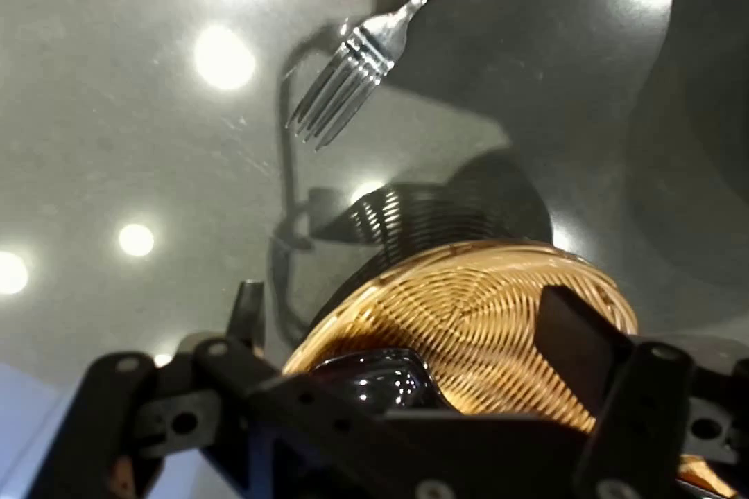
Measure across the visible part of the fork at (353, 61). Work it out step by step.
True size ≈ 2.6 cm
Edge pixels: (337, 49), (380, 82)
Size in the image = √((380 - 337)² + (82 - 49)²) = 54 px
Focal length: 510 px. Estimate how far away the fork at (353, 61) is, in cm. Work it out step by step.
Depth = focal length · true size / size in the image = 510 · 2.6 / 54 = 24.6 cm
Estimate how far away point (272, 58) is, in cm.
24.8
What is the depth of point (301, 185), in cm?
27.6
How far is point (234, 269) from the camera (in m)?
0.304
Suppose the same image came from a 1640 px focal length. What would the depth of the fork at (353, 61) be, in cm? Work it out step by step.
Depth = focal length · true size / size in the image = 1640 · 2.6 / 54 = 79.0 cm
